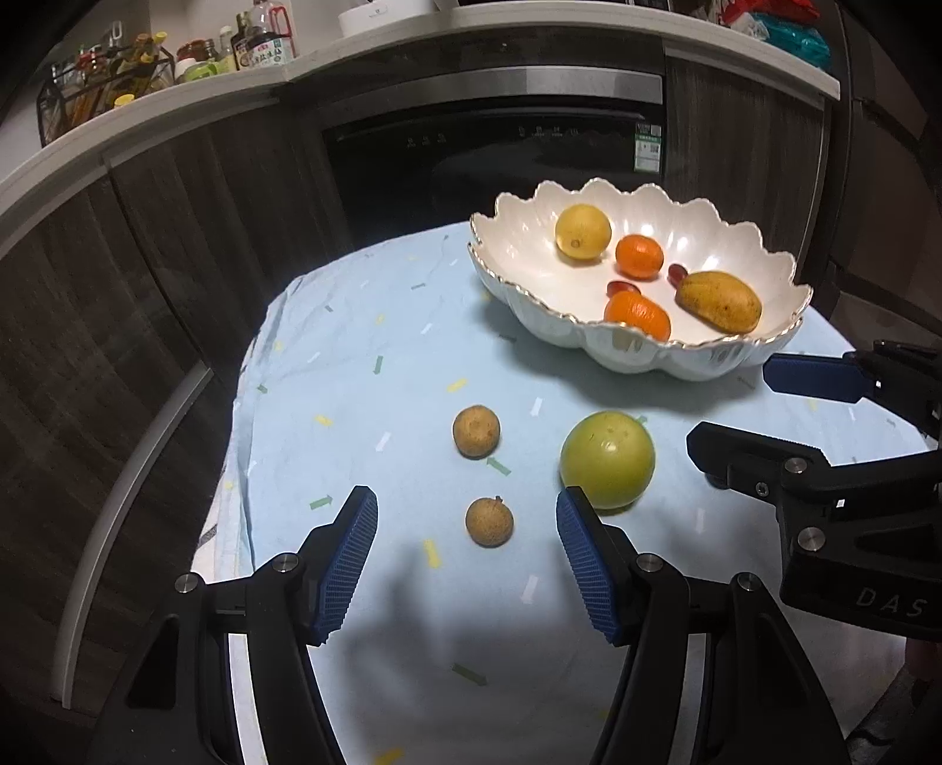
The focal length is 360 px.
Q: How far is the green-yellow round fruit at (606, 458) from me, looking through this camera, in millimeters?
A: Close to 146 mm.
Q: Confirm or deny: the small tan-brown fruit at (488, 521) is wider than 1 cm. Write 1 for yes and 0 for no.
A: 1
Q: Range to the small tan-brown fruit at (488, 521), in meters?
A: 0.155 m.
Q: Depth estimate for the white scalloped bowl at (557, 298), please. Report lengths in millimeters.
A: It's about 282 mm away.
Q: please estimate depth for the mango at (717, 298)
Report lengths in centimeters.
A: 21.8 cm, roughly.
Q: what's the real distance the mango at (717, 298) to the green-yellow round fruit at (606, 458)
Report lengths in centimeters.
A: approx 18.1 cm
